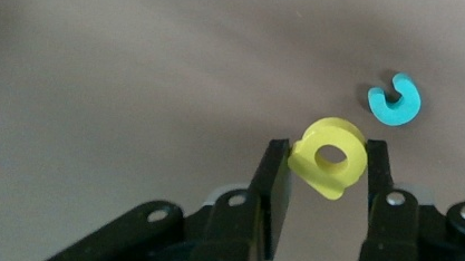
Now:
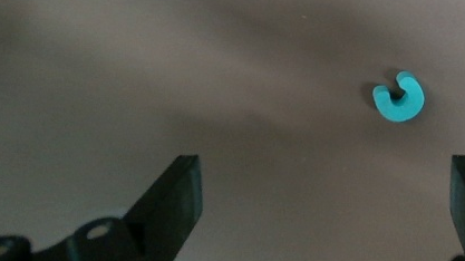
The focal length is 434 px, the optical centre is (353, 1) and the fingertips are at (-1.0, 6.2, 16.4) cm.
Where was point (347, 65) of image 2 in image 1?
[341, 64]
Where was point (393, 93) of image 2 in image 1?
[388, 96]
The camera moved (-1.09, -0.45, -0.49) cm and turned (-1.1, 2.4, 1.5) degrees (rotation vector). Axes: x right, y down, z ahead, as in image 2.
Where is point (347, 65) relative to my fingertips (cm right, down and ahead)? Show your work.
Same point in image 1: (341, 64)
Lens distortion: small
With the camera's turn undone = (341, 64) rotated by (1.1, -2.4, -1.5) degrees = (324, 56)
Parallax in x = 324 - 347 = -23 px
Pixels from centre = 324 - 353 = -29 px
Depth = (focal length * move right - pixels from centre * move ahead) / parallax = (434 * (-1.09) - (-29) * (-0.49)) / (-23) = (-473.06 - 14.21) / (-23) = -487.27 / (-23) = 21.2 cm
Right of the camera = (x - centre x) * depth / focal length = (347 - 353) * 21.2 / 434 = -0.3 cm
Down from the camera = (y - centre y) * depth / focal length = (65 - 1) * 21.2 / 434 = 3.1 cm
Offset = (right, down, depth) - fingertips = (-0.3, 3.1, 21.2) - (-1.0, 6.2, 16.4) = (0.7, -3.1, 4.8) cm
Between the fingers? no
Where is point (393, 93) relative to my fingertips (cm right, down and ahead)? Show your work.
Same point in image 1: (388, 96)
Lens distortion: small
With the camera's turn undone = (388, 96) rotated by (1.1, -2.4, -1.5) degrees = (372, 86)
Parallax in x = 372 - 393 = -21 px
Pixels from centre = 372 - 353 = 19 px
Depth = (focal length * move right - pixels from centre * move ahead) / parallax = (434 * (-1.09) - 19 * (-0.49)) / (-21) = (-473.06 - (-9.31)) / (-21) = -463.75 / (-21) = 22.1 cm
Right of the camera = (x - centre x) * depth / focal length = (393 - 353) * 22.1 / 434 = 2.0 cm
Down from the camera = (y - centre y) * depth / focal length = (93 - 1) * 22.1 / 434 = 4.7 cm
Offset = (right, down, depth) - fingertips = (2.0, 4.7, 22.1) - (-1.0, 6.2, 16.4) = (3.0, -1.5, 5.7) cm
Between the fingers? no
